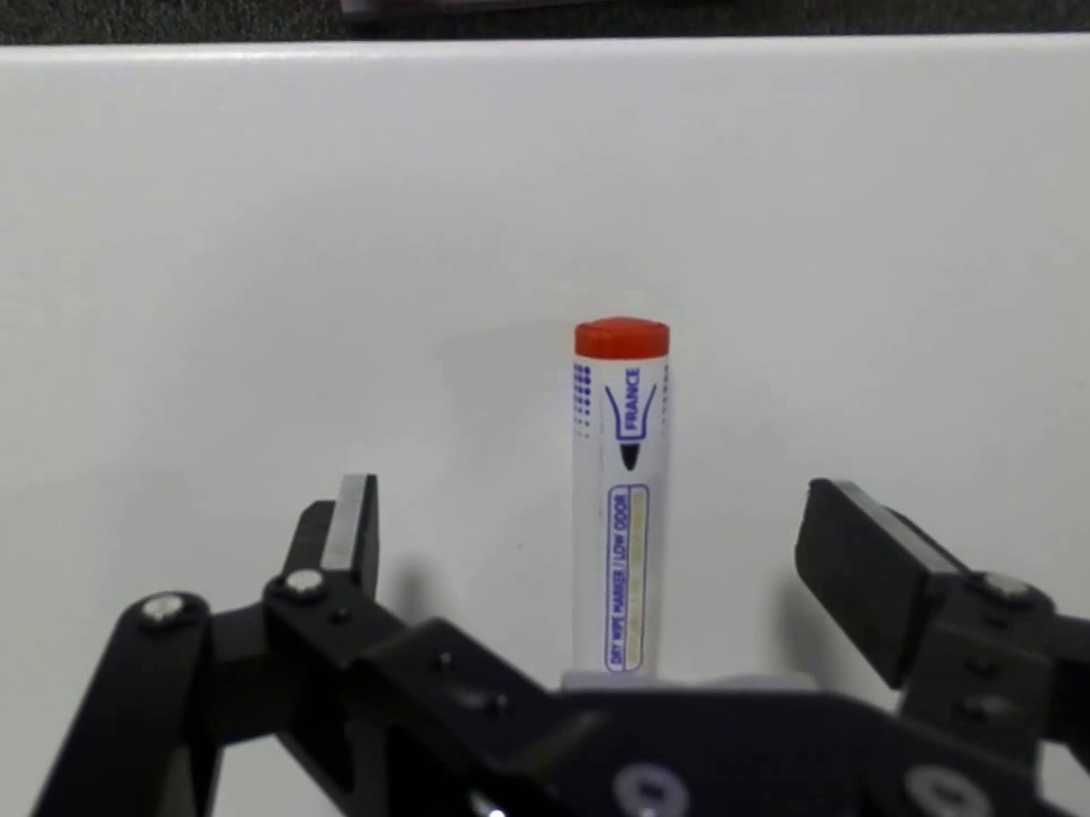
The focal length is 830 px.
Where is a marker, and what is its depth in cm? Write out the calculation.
Pixel: (622, 344)
Edge pixels: (574, 495), (666, 496)
Span in pixels = √((666 − 574)² + (496 − 495)²) = 92 px
Actual span ≈ 2.0 cm
Distance = focal length × actual span / span in pixels = 830 × 2.0 / 92 = 18.0 cm
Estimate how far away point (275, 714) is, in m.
0.117
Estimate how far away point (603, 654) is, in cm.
19.4
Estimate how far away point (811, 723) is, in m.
0.096
